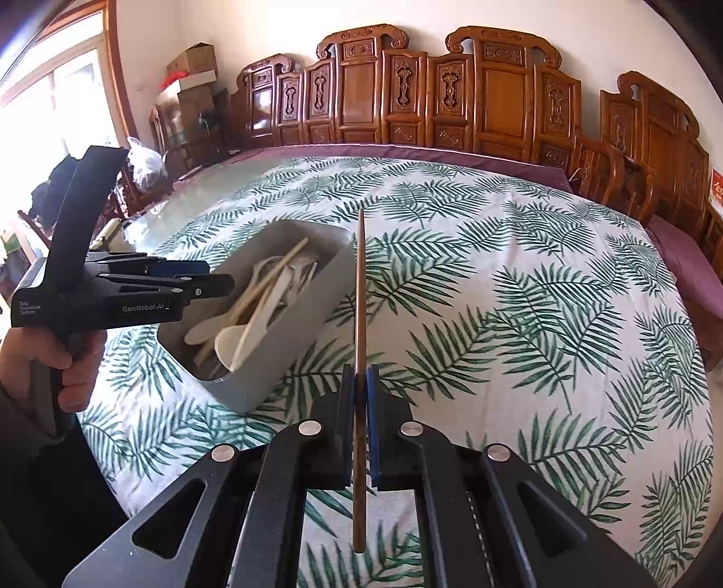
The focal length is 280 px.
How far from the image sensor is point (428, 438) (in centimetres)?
7.5

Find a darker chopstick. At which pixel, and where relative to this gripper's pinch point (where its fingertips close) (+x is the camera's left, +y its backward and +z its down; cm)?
[360, 290], offset (0.1, -2.8, -4.5)

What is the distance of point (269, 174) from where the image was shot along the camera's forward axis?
2.157ft

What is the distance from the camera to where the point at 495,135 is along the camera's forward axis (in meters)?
0.927

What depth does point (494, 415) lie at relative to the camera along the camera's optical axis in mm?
186

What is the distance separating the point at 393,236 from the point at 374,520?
328 mm

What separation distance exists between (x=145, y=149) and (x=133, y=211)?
59.9cm

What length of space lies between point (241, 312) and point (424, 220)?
284mm

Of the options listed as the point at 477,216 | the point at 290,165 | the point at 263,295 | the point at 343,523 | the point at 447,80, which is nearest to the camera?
the point at 343,523

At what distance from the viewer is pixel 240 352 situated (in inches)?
8.74

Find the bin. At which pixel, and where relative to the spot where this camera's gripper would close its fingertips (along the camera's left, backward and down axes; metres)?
[289,358], offset (0.062, -0.103, 0.009)

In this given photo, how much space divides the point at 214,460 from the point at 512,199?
0.546m

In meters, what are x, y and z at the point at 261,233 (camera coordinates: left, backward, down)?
(0.119, -0.314, -0.086)

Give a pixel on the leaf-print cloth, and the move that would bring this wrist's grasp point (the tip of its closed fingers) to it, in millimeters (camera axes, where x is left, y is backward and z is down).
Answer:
(520,317), offset (-161, -120, -24)

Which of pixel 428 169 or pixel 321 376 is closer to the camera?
pixel 321 376

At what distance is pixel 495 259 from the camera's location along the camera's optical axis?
0.316 meters

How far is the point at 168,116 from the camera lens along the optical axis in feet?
4.136

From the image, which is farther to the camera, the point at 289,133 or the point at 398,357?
the point at 289,133

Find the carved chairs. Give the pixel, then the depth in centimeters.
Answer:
[497, 100], 83.6 centimeters

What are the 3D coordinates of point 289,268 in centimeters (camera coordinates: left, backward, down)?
(8.0, -30.5, -4.1)

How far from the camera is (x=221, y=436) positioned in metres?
0.194
